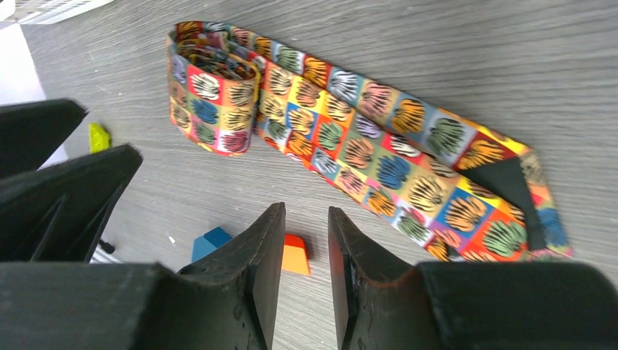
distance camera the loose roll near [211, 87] 18.9 centimeters.
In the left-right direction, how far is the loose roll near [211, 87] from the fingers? Left: 5.7 centimeters.
